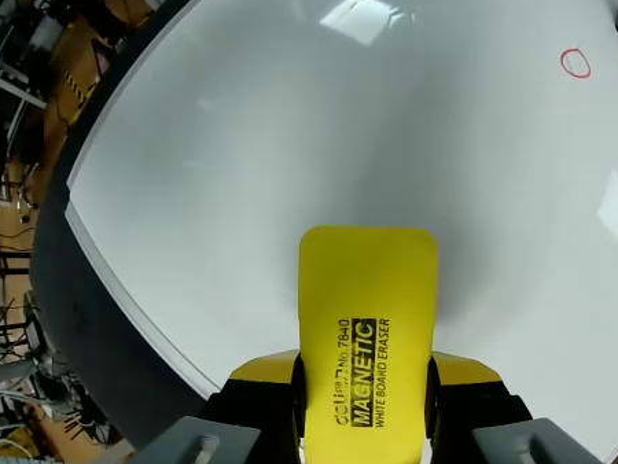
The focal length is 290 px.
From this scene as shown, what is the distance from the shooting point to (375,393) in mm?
84

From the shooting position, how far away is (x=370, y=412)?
0.275 feet

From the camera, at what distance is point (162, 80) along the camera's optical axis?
0.633 ft

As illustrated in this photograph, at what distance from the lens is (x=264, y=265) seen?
0.160m

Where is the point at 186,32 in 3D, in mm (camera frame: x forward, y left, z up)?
(194, 118, 171)

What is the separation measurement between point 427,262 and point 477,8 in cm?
20.2

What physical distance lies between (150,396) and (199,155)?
185 mm

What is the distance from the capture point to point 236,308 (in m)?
0.163

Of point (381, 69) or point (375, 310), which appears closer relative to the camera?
point (375, 310)

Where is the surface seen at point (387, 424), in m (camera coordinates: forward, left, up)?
(0.082, -0.024, -0.067)

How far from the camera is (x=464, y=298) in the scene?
134 mm

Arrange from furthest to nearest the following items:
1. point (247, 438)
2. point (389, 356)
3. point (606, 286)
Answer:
1. point (606, 286)
2. point (389, 356)
3. point (247, 438)

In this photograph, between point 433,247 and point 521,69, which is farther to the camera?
point 521,69

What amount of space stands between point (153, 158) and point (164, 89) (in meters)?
0.058

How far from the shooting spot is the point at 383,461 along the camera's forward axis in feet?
0.261

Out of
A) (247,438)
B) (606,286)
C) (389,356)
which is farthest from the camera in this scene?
(606,286)

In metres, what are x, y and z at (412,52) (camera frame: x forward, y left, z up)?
(0.149, -0.060, 0.114)

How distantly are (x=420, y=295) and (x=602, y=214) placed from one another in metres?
0.155

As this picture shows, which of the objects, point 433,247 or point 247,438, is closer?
point 247,438

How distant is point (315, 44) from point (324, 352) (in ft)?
0.588

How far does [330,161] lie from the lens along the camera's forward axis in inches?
6.12

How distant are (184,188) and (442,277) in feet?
0.540

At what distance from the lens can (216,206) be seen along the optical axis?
0.170 metres
